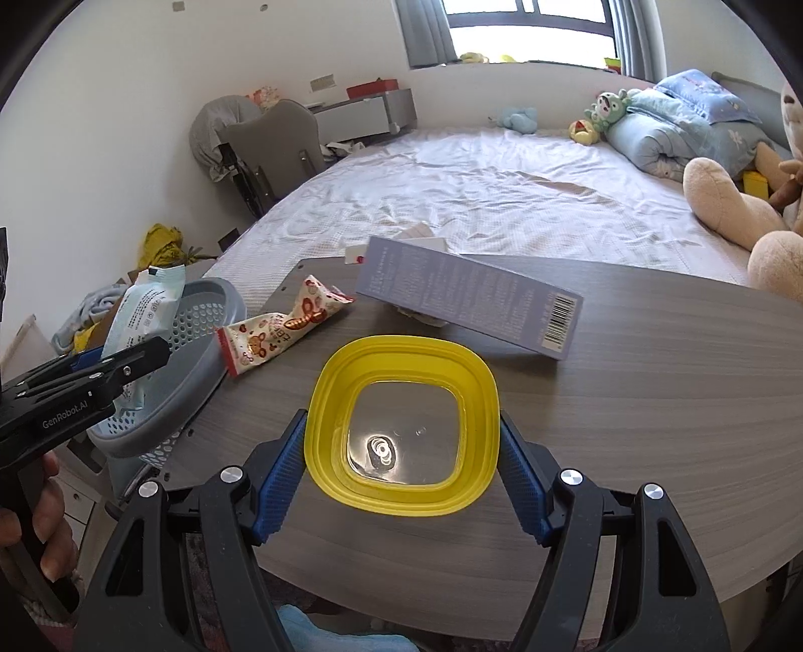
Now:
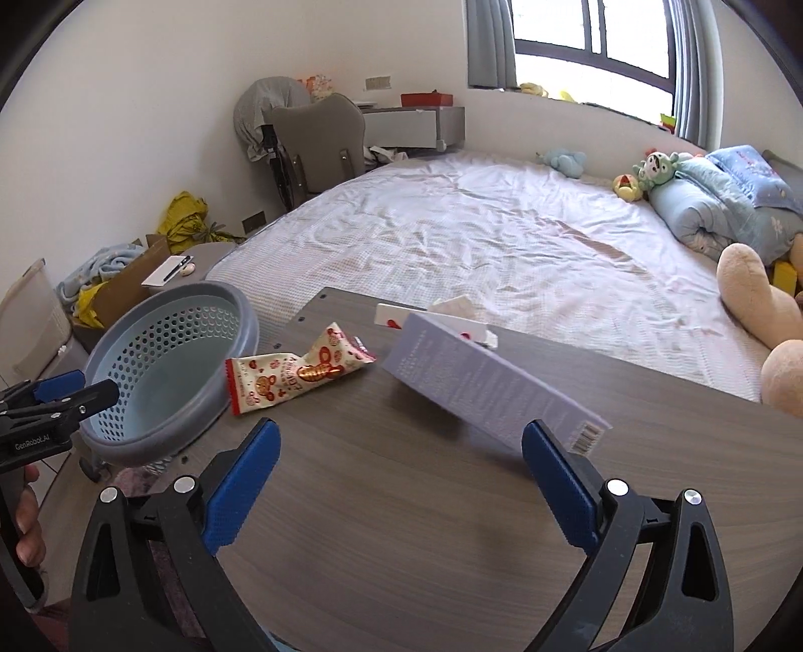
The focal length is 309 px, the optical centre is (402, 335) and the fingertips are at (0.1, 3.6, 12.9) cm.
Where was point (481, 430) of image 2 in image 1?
[457, 324]
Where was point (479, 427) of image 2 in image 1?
[454, 321]
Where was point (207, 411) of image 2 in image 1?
[206, 379]
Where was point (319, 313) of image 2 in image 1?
[299, 279]
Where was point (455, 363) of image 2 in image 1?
[418, 268]
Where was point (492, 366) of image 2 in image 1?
[451, 261]
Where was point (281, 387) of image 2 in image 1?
[271, 342]
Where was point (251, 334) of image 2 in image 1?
[239, 309]
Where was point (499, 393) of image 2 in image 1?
[464, 284]
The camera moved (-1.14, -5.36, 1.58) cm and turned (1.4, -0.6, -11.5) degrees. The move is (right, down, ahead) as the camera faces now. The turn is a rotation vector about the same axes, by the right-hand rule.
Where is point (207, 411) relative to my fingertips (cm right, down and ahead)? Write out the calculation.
Match in image 1: (206, 379)
Lens distortion: too large to triangulate
Depth ≈ 21.4 cm
Right of the camera ≈ -16.2 cm
Down from the camera ≈ 6.3 cm
From the fingertips = (right, down, depth) - fingertips = (-16.2, 6.3, 21.4) - (0.1, 3.6, 12.9) = (-16.3, 2.7, 8.5) cm
Between the fingers? no
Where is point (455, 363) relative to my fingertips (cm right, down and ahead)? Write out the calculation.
Match in image 1: (418, 268)
Lens distortion: small
With the camera's turn undone = (418, 268) rotated by (-1.4, 0.6, 11.5) degrees = (433, 281)
Parallax in y = 281 - 363 = -82 px
Pixels from centre = 281 - 335 = -54 px
Depth = (focal length · move down - pixels from centre · move ahead) / parallax = (309 · (-5.36) - (-54) · 1.58) / (-82) = (-1656.24 - (-85.32)) / (-82) = -1570.92 / (-82) = 19.2 cm
Right of the camera = (x - centre x) · depth / focal length = (455 - 402) · 19.2 / 309 = 3.3 cm
Down from the camera = (y - centre y) · depth / focal length = (363 - 335) · 19.2 / 309 = 1.7 cm
From the fingertips = (right, down, depth) - fingertips = (3.3, 1.7, 19.2) - (0.1, 3.6, 12.9) = (3.2, -1.9, 6.3) cm
Between the fingers? no
